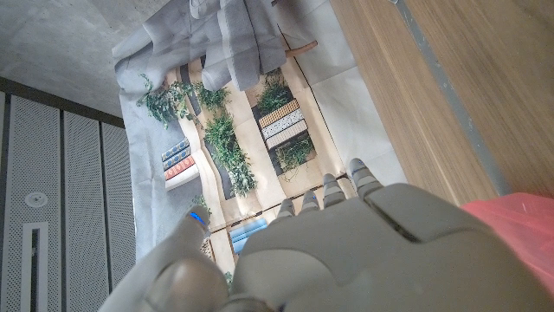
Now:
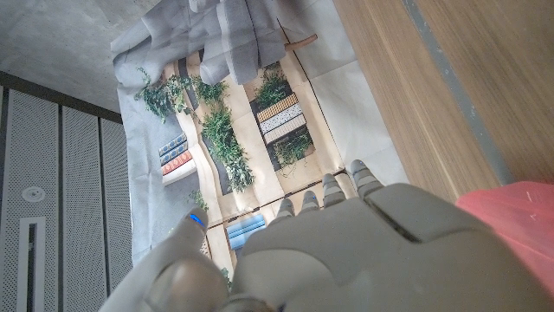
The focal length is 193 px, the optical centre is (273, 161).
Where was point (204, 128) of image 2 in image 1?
[207, 134]
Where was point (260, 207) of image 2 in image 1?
[262, 211]
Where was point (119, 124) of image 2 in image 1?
[121, 128]
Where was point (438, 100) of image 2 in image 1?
[437, 111]
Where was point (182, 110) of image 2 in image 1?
[184, 116]
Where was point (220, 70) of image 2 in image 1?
[222, 76]
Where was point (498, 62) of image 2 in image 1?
[493, 81]
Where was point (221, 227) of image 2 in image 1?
[224, 231]
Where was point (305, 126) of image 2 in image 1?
[306, 131]
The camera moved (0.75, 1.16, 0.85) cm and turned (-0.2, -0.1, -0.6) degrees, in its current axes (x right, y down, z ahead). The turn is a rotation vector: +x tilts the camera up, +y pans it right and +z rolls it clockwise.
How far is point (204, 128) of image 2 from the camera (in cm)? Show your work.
Match in image 1: (207, 134)
Lens distortion: small
Without the rotation = (207, 134) rotated by (0.2, 0.1, 0.6) degrees = (208, 133)
Parallax in y = 133 - 128 = 5 px, too small to triangulate
Depth ≈ 64.7 cm
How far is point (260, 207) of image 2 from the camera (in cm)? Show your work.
Match in image 1: (262, 211)
Lens distortion: small
Without the rotation = (262, 211) rotated by (0.2, 0.1, 0.6) degrees = (262, 210)
Parallax in y = 210 - 207 = 3 px, too small to triangulate
Depth ≈ 59.8 cm
